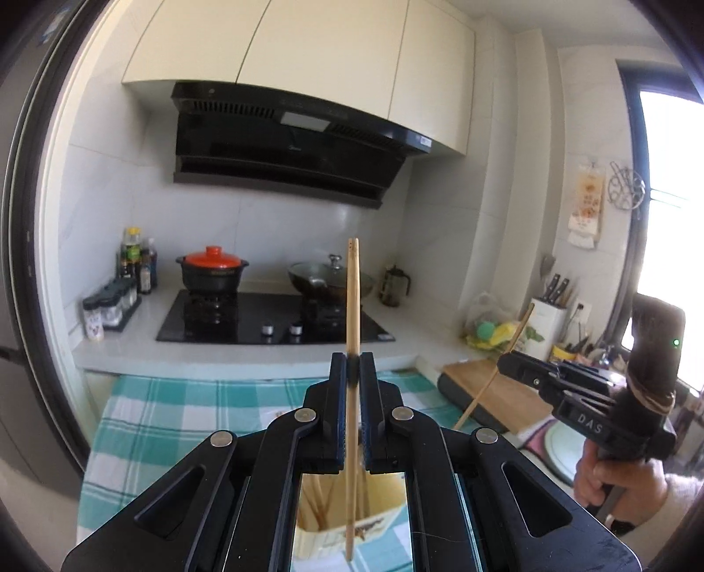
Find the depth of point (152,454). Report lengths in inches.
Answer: ~13.1 in
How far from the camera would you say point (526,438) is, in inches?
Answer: ~18.0 in
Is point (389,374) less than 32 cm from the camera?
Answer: no
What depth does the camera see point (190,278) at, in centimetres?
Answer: ~73.9 cm
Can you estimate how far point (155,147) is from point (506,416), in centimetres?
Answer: ~149.0 cm
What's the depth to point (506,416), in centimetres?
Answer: ~52.7 cm
